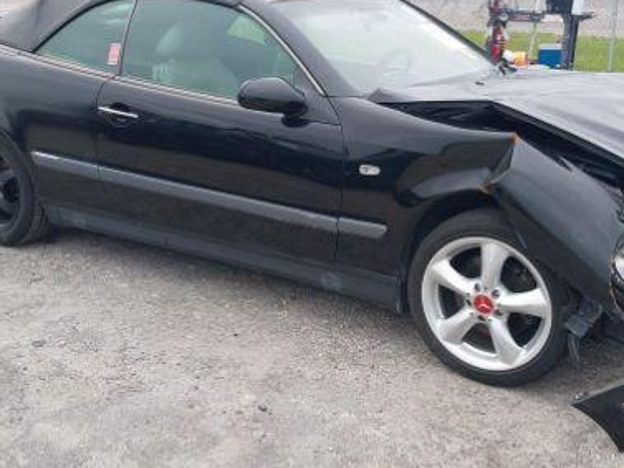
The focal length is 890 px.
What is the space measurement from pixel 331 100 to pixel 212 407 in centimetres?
134

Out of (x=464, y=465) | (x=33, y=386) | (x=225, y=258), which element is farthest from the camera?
(x=225, y=258)

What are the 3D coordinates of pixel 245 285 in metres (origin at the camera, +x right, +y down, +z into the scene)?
(-0.33, 0.26, 4.46)

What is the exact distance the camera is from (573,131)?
10.3 ft

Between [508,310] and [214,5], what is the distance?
79.1 inches

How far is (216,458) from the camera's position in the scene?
3022 mm

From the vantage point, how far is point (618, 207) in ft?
9.89

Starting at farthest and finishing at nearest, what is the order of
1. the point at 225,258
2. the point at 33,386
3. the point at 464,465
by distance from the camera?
the point at 225,258, the point at 33,386, the point at 464,465

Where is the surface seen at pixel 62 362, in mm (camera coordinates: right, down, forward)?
(-1023, 528, 3699)

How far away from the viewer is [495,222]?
3.28 metres

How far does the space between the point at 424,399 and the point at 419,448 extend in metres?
0.34

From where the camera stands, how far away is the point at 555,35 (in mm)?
15473

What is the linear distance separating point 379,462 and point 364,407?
36 cm

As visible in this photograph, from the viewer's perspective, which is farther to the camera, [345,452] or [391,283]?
[391,283]

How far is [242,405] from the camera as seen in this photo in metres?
3.35

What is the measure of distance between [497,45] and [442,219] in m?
6.36

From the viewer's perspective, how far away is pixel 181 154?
411cm

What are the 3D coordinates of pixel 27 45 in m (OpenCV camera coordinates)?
(-1.53, -1.01, 4.79)

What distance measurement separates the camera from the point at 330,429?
10.5 feet

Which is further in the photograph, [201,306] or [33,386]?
[201,306]

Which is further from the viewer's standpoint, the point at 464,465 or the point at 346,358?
the point at 346,358

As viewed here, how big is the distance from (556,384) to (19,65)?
3183 millimetres

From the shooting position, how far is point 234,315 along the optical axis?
4.13 metres
